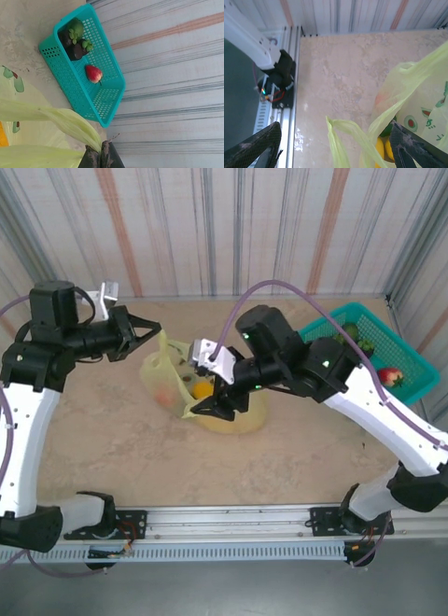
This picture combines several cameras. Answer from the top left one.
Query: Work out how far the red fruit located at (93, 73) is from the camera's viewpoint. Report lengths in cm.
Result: 79.5 cm.
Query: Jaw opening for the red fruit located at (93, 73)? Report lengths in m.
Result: 0.062 m.
